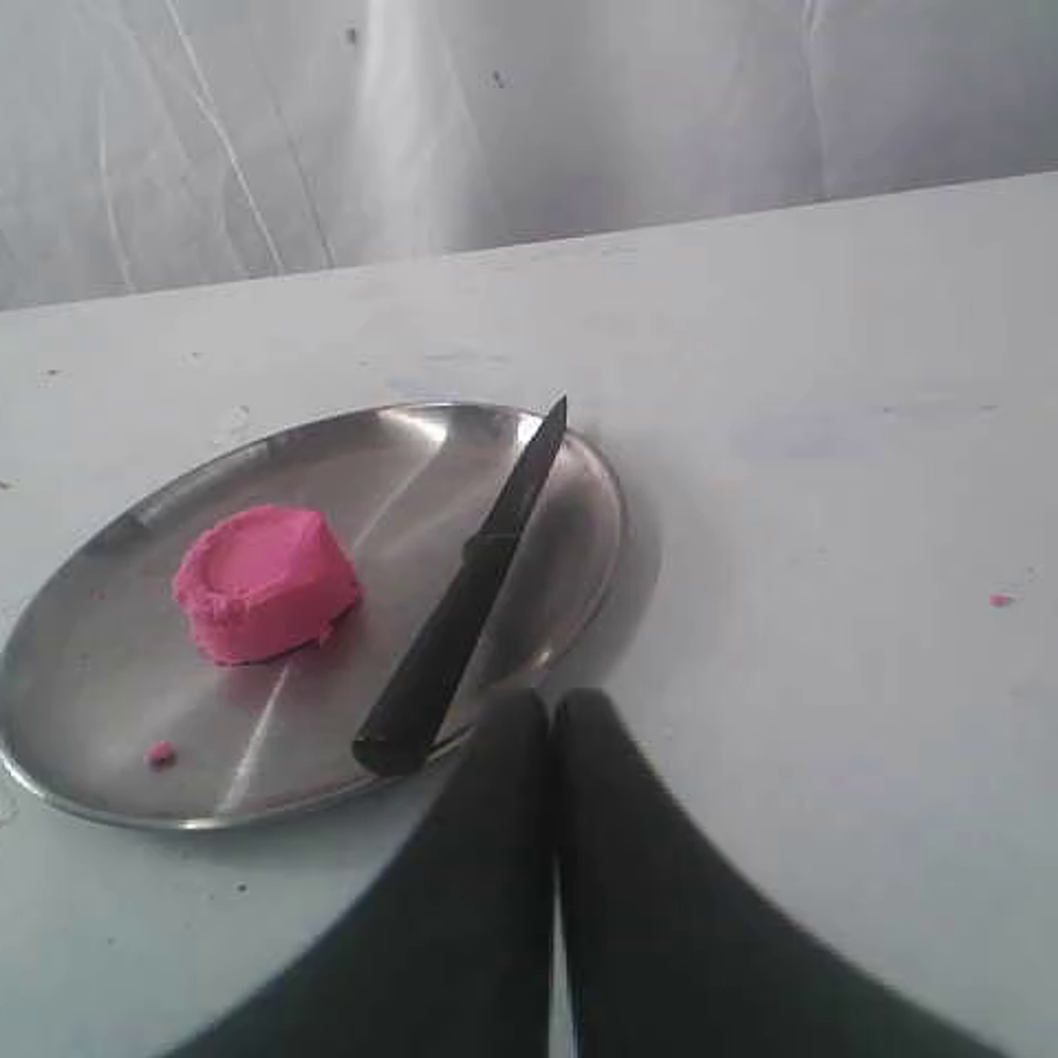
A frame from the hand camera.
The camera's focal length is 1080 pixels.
<question>The pink dough: how wide in inches? Leave out the unit.</question>
<answer>2.6</answer>
<question>Of the two, the steel plate and the tiny pink crumb, which is closest to the camera?</question>
<answer>tiny pink crumb</answer>
<question>Work out how far the pink dough is from the camera's viewpoint. Answer in inches. Leave out the unit.</question>
<answer>16.7</answer>
<question>Find the depth of the black knife. Answer in inches. Leave out the unit.</question>
<answer>15.4</answer>
<question>Taking depth into account, what's the distance between the steel plate located at (91, 662) and the tiny pink crumb located at (157, 754) in inches? Leave out the unit.</question>
<answer>3.3</answer>
